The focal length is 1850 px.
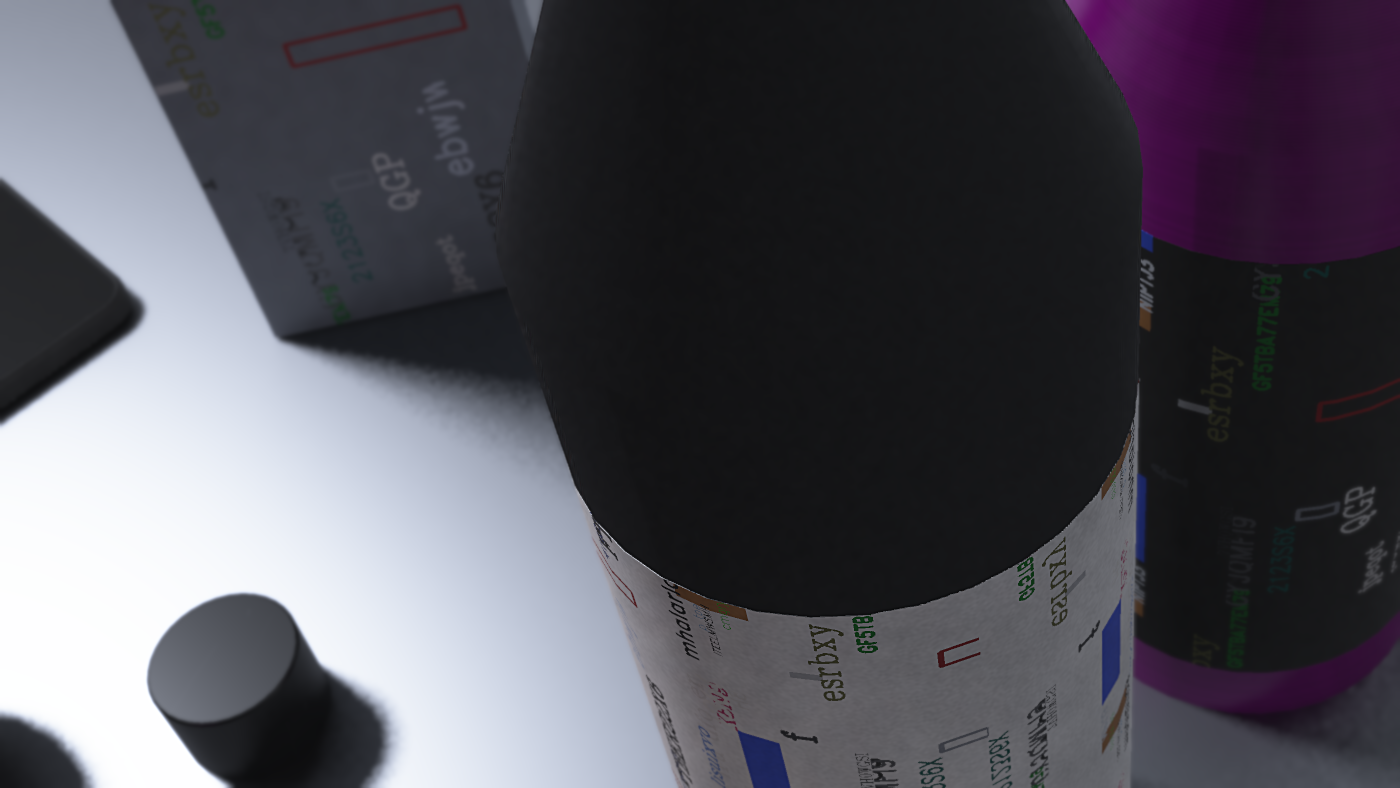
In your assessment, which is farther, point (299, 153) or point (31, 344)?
point (31, 344)

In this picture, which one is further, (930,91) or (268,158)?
(268,158)

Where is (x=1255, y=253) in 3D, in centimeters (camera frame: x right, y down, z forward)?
(8.2, -2.1, 27.5)

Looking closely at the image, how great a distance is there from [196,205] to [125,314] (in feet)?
0.146

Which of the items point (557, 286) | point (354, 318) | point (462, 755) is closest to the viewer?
point (557, 286)

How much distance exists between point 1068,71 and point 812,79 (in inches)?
1.33

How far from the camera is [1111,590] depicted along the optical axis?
0.246 metres

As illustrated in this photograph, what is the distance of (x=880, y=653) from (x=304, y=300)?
0.936 feet

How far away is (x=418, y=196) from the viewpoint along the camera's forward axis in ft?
1.498

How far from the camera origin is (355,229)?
46.1 cm

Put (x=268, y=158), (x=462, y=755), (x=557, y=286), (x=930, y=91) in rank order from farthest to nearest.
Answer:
(x=268, y=158) → (x=462, y=755) → (x=557, y=286) → (x=930, y=91)

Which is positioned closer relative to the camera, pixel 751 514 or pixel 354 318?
pixel 751 514

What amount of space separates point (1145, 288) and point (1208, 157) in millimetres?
33

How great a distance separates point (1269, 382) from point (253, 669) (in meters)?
0.214

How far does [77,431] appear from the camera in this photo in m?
0.475

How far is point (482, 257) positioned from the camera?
0.474 m

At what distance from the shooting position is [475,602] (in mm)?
418

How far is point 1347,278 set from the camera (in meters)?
0.277

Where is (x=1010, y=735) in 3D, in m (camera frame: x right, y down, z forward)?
(0.041, 0.046, 0.247)

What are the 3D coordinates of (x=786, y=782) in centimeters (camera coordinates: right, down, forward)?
(1.2, 5.3, 25.4)

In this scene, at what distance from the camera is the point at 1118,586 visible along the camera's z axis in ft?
0.815

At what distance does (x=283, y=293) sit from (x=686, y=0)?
0.316 m

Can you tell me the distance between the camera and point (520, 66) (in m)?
0.432
